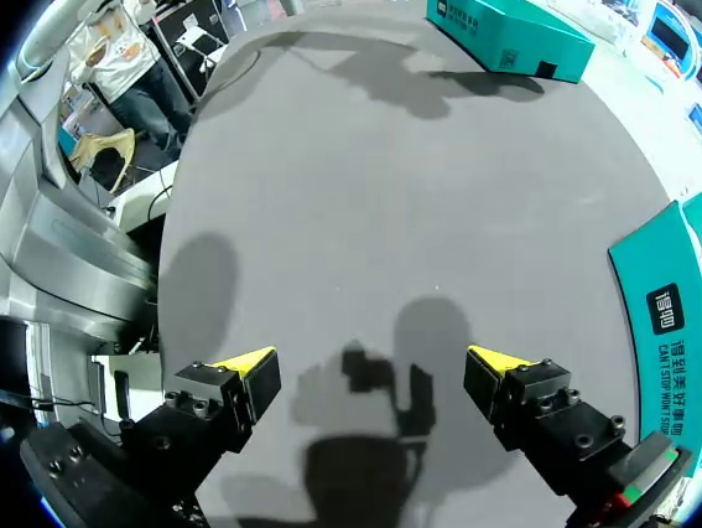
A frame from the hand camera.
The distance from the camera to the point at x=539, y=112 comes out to 31.6 cm.
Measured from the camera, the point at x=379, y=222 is 28.4 cm away.
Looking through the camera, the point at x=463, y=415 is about 20.5 cm away.
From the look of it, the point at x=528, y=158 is 28.8 cm from the camera.
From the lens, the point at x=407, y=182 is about 29.6 cm away.
